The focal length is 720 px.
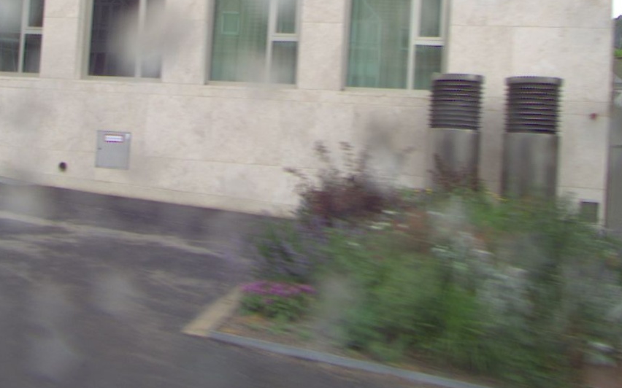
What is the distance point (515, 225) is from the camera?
19.3ft

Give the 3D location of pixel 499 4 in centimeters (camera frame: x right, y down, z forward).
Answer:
(337, -333, 1346)

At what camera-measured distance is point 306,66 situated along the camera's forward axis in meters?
13.9

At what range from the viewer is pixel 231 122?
14059mm

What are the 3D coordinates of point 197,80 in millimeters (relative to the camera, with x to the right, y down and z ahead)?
(-2280, -2172, 14134)

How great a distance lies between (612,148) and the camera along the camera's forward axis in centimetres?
1336

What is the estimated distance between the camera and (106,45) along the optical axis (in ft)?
48.0

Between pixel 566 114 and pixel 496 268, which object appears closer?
pixel 496 268

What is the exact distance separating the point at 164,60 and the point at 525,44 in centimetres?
688

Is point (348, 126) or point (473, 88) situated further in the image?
point (348, 126)

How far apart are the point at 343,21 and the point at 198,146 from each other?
3.66 metres

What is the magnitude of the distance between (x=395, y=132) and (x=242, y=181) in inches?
119

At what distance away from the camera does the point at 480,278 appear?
5.20m

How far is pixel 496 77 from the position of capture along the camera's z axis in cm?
1349

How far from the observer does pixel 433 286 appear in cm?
508

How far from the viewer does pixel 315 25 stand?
13.8m

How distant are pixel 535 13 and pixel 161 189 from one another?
7663 millimetres

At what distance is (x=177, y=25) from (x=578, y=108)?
24.8ft

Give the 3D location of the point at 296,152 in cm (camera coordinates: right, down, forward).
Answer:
(-32, -78, 1393)

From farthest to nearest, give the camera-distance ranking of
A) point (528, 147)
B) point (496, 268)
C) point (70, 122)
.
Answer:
1. point (70, 122)
2. point (528, 147)
3. point (496, 268)

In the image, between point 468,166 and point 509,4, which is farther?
point 509,4

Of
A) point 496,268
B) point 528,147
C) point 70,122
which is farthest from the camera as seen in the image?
point 70,122

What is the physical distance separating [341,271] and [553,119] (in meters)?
7.41
